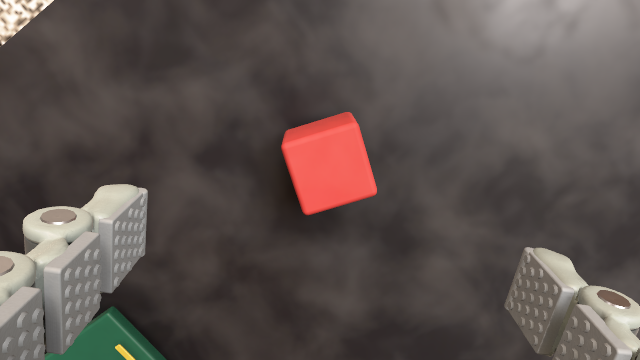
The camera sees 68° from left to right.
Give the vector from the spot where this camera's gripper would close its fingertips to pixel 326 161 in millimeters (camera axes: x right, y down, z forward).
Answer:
(-1, -31, 84)

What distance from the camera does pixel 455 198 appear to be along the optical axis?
28.2 centimetres

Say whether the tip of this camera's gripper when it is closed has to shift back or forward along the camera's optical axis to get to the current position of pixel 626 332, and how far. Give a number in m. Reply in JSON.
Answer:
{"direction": "back", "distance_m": 0.039}

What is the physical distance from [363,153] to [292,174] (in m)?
0.04

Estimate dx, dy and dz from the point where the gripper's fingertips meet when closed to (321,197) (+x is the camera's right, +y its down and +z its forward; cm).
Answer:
(-0.4, -1.3, 9.0)

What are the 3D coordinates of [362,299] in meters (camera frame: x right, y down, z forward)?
(0.027, 0.076, 0.300)

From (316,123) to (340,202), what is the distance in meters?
0.05

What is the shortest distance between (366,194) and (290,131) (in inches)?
2.19

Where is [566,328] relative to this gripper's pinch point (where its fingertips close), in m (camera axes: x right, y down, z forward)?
(0.059, 0.016, -0.027)

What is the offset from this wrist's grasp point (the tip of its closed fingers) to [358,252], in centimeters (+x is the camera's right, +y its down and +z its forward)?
(1.9, 2.3, 14.2)

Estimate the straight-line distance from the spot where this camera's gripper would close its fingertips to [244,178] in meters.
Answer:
0.14

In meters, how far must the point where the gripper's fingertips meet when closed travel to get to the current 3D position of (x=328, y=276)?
0.15

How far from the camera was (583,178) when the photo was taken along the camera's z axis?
280mm

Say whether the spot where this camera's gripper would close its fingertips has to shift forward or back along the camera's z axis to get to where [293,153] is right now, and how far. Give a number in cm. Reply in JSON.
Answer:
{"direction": "forward", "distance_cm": 8.3}

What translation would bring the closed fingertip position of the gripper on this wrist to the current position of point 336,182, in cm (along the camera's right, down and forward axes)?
(0.4, -2.0, 8.7)

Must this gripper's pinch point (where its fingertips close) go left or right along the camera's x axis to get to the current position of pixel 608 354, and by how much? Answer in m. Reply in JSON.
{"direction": "right", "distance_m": 0.060}

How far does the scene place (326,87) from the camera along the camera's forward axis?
262mm

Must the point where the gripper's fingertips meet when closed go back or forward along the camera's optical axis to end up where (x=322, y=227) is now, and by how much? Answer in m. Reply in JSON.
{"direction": "forward", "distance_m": 0.137}

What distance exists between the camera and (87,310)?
0.11 meters

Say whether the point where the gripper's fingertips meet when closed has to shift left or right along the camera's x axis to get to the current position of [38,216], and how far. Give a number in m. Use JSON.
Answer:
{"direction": "left", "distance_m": 0.072}
